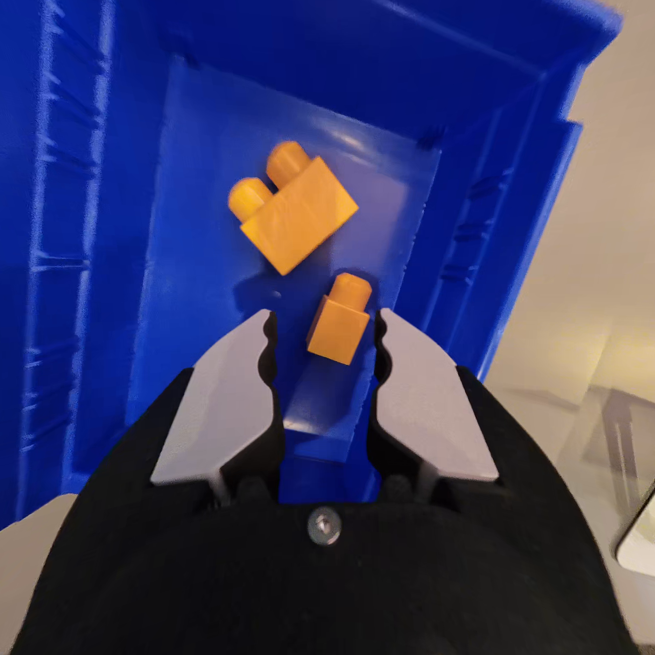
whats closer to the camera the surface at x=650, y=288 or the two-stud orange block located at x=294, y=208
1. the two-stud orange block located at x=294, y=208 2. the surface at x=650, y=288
1. the two-stud orange block located at x=294, y=208

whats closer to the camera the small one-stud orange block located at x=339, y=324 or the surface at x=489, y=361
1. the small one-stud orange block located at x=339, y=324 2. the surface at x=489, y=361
2. the surface at x=489, y=361

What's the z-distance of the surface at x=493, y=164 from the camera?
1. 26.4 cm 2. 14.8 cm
2. 14.8 cm

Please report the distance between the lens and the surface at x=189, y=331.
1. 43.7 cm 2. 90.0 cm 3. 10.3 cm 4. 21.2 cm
4. 21.2 cm

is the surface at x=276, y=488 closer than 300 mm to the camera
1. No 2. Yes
2. Yes

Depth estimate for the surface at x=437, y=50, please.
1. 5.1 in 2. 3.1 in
1. 5.1 in

